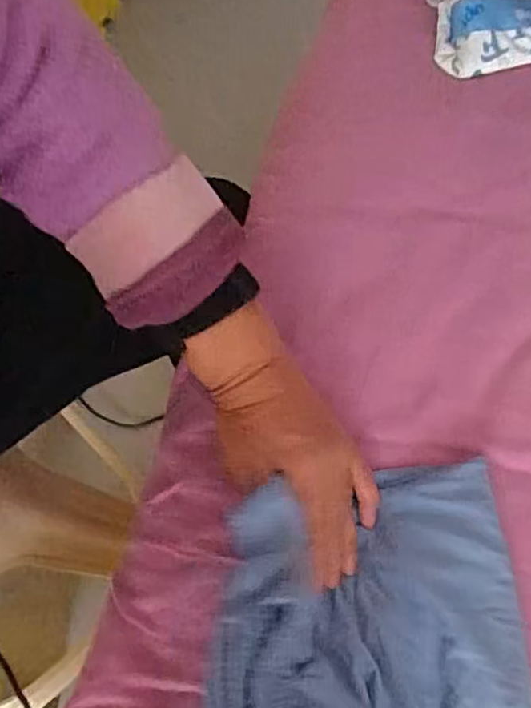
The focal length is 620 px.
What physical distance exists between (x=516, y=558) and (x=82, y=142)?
14.00 inches

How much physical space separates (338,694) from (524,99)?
493mm

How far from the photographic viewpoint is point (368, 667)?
14.54 inches

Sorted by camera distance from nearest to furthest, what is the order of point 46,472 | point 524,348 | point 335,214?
point 524,348 < point 335,214 < point 46,472

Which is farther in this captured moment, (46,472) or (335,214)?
(46,472)

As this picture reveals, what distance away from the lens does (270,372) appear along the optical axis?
38.1 centimetres

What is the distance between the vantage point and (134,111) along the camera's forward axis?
344 mm

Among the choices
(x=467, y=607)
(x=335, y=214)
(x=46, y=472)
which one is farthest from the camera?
(x=46, y=472)

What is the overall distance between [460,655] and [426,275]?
27.4 centimetres

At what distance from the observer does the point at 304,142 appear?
56.7 cm

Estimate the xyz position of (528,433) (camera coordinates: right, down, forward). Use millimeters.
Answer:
(191, 58, 425)

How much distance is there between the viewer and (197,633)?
0.397 metres

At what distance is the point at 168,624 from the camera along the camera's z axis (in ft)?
1.333

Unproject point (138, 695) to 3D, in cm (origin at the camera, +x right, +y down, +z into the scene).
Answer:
(-7.9, 21.6, 38.9)

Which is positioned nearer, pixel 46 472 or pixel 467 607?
pixel 467 607

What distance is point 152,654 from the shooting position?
15.75 inches

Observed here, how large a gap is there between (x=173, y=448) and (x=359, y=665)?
0.201 metres

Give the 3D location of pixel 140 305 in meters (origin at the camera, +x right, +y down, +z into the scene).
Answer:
(-0.067, -0.025, 0.366)

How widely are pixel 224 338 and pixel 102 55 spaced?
152 mm

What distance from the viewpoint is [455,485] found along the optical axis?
1.325 ft

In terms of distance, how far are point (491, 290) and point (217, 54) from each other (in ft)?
4.149

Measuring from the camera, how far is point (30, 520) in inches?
22.24
